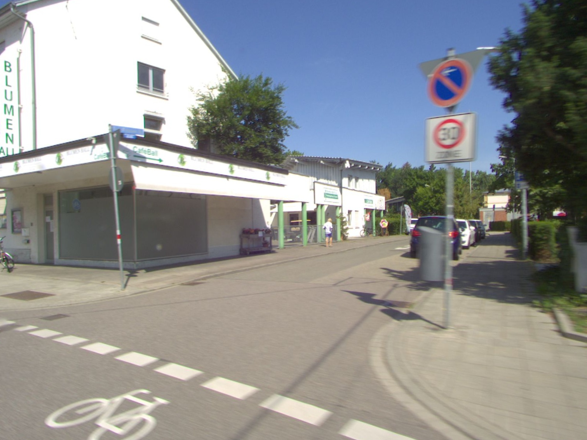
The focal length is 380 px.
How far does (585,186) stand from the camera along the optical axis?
4959mm

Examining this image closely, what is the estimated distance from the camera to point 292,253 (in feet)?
59.1

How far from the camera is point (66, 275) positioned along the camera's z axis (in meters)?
11.2

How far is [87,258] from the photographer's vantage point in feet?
43.0

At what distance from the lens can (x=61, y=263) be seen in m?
14.0

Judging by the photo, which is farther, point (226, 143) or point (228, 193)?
point (226, 143)

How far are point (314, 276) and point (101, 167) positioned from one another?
22.7 feet

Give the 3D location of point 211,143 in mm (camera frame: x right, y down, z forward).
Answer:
(-4365, -3947, 20242)

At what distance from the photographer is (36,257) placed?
15.3 m

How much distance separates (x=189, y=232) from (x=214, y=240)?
1545 mm

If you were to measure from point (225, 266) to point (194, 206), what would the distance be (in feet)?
11.9

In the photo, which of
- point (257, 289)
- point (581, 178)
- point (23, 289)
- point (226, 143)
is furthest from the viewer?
point (226, 143)

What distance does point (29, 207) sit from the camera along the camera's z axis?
15165 millimetres

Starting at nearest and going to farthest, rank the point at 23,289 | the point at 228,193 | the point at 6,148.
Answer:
the point at 23,289
the point at 228,193
the point at 6,148

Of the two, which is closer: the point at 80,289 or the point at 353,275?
the point at 80,289

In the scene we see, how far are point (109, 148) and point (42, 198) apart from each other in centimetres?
799

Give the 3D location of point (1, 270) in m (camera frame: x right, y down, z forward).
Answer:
(-10.14, 1.68, 12.80)

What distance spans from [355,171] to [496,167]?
28.9 m

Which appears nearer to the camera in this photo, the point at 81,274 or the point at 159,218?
the point at 81,274

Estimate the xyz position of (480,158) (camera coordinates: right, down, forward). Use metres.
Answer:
(3.79, -1.20, 7.93)

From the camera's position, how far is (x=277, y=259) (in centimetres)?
1532

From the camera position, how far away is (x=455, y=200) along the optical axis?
53930 millimetres

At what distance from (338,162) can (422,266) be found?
19651 mm
